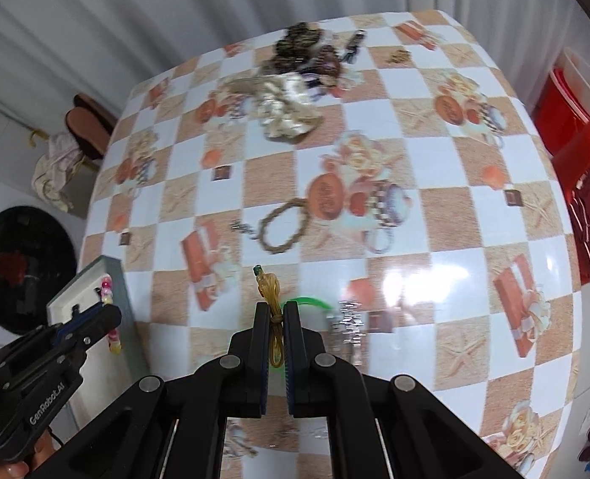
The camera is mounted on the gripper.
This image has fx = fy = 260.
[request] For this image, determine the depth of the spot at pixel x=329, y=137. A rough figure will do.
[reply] about 29 cm
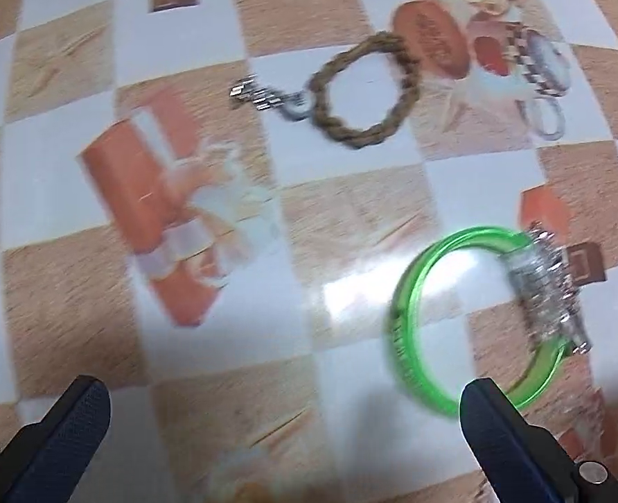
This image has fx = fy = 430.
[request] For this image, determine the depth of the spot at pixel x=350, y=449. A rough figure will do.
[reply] about 15 cm
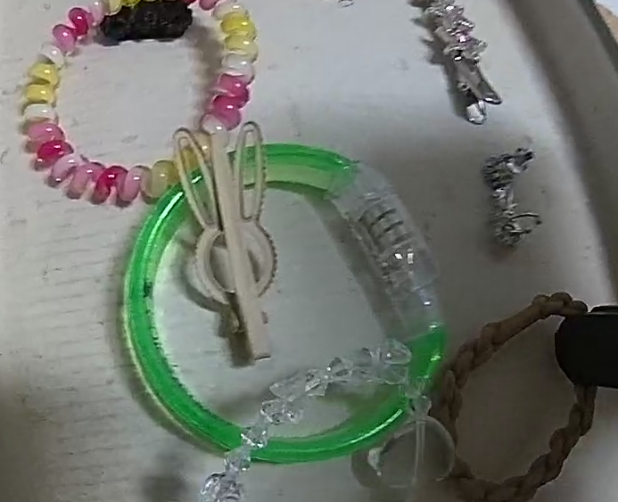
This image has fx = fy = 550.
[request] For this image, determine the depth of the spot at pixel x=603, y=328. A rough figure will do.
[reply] about 13 cm
